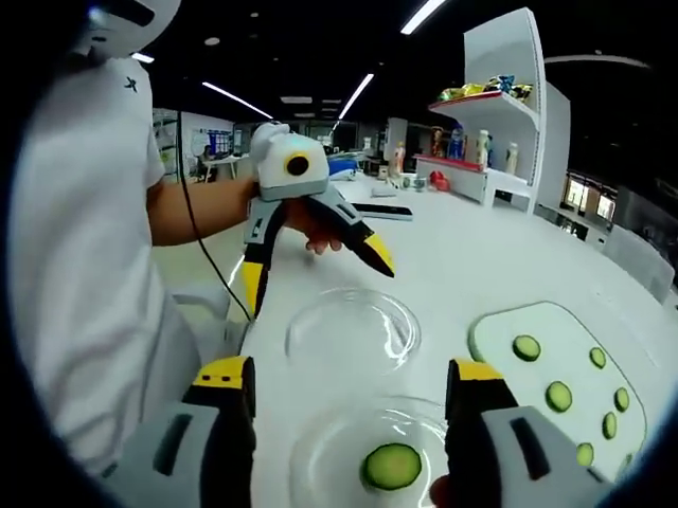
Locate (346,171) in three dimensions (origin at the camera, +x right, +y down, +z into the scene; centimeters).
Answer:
(-1.5, -40.2, 102.7)

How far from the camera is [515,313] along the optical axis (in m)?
0.202

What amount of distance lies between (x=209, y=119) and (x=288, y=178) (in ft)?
22.533

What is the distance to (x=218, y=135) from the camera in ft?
16.461

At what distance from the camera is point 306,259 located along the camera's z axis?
304 millimetres

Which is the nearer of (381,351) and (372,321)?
(381,351)

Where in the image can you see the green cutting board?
(561, 370)

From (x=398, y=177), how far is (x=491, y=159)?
575 mm

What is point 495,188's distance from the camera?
0.770m

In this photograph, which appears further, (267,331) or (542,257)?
(542,257)

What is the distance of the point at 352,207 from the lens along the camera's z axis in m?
0.250

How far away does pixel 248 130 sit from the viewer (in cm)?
528.5

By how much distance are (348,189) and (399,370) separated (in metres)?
0.723

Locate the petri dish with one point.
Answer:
(366, 466)

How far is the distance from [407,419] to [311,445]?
0.063 metres

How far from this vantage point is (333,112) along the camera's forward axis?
546.1 cm

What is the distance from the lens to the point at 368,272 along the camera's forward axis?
0.931ft

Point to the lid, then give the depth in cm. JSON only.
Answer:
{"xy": [353, 330], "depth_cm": 19.2}

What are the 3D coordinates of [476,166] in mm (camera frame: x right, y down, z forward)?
(528, -374, 784)

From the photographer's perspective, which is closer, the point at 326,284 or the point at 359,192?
the point at 326,284
